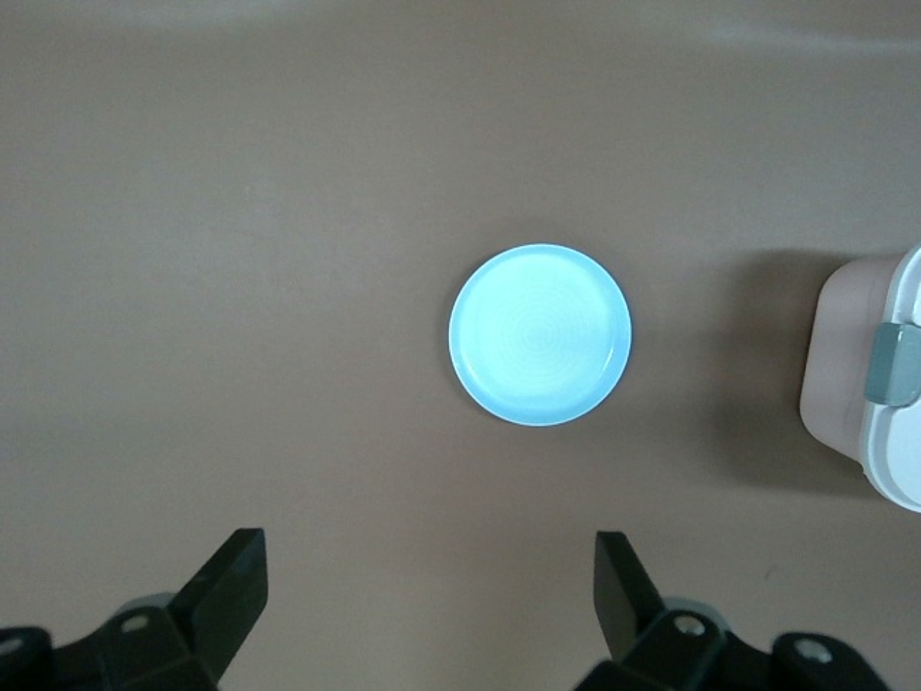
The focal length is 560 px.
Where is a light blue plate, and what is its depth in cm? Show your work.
Position in the image: (540, 334)
Opposite edges: (448, 335), (631, 335)
Size in pixels = 631 - 448 = 183 px
Real size ≈ 18.7 cm
Distance = focal length * real size / size in pixels = 560 * 18.7 / 183 = 57.2 cm
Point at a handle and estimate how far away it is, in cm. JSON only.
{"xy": [895, 366], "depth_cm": 43.1}
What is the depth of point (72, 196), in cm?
57.0
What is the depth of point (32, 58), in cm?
55.5
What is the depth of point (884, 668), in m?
0.63
